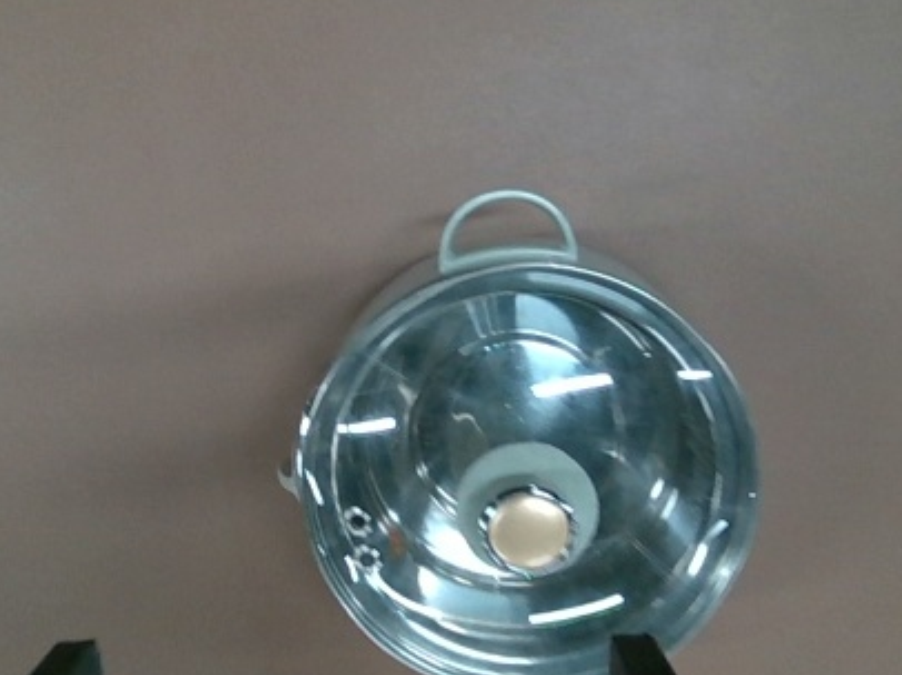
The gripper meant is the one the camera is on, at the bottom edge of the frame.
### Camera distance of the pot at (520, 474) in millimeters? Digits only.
410

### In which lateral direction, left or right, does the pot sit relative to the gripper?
right

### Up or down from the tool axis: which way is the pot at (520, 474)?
down

